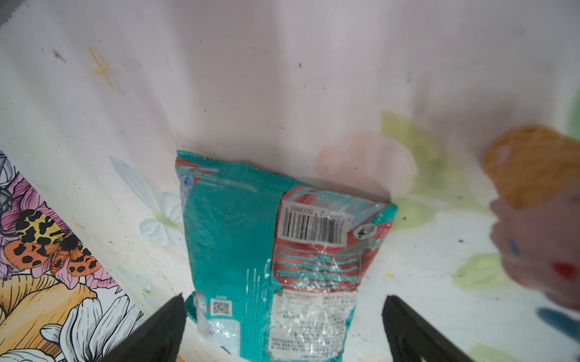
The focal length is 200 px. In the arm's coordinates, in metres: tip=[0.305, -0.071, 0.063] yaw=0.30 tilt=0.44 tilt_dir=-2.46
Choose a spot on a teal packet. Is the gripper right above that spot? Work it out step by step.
Teal packet: at (272, 250)
Spot straight below the gripper: (293, 278)
Gap right in the picture ≈ -0.012 m
Gap up in the picture ≈ 0.013 m
Picture right, in the arm's axes = (cos(yaw), sin(yaw)) = (cos(0.30), sin(0.30)) = (0.955, 0.296)
Picture up, in the arm's axes = (-sin(yaw), cos(yaw)) = (-0.296, 0.955)
Move = gap right · picture right + gap up · picture up = -0.012 · (0.955, 0.296) + 0.013 · (-0.296, 0.955) = (-0.015, 0.009) m
Goal = tip + move = (0.305, -0.071) + (-0.015, 0.009) = (0.290, -0.062) m
Length of the move = √((-0.015)² + 0.009²) = 0.017 m
Lined up (within 0.02 m)? 0.017 < 0.02, so yes
